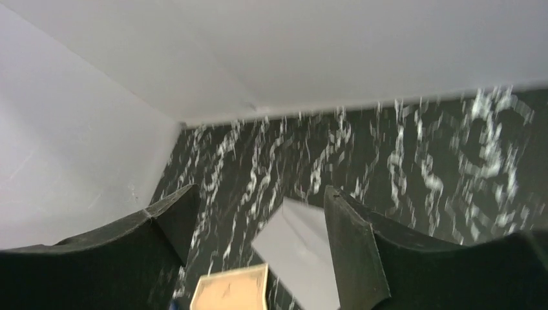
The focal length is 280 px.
In this picture, how far from the camera is the point at (212, 114), in inches?
Answer: 34.9 inches.
Straight-line distance, the point at (285, 247) to the point at (530, 179), in inches?
Answer: 16.0 inches.
how far away is the point at (285, 247) from the camera in this shot
Answer in inches.
Answer: 21.8 inches.
Let me check the distance from the point at (212, 114) to the point at (107, 141). Answer in inches.
Answer: 12.7 inches.
What is the Euclidean distance between the point at (289, 17) and the point at (85, 194), in inches?
Answer: 28.4 inches.
Is the point at (107, 141) or the point at (530, 179) the nearer one?
Answer: The point at (530, 179).
Could you estimate how far the point at (289, 17) is from the camera, in inches?
Answer: 19.2 inches.
What's the depth to the point at (85, 194), in inches?
Answer: 30.7 inches.
